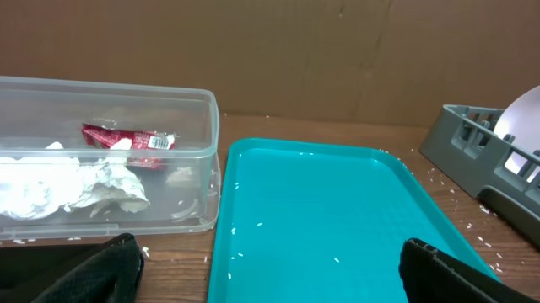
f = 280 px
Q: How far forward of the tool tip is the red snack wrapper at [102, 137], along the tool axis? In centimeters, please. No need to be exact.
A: 28 cm
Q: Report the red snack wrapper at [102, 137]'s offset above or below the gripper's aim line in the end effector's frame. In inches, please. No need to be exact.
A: 3 in down
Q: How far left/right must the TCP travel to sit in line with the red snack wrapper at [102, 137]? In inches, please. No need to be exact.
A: 9 in left
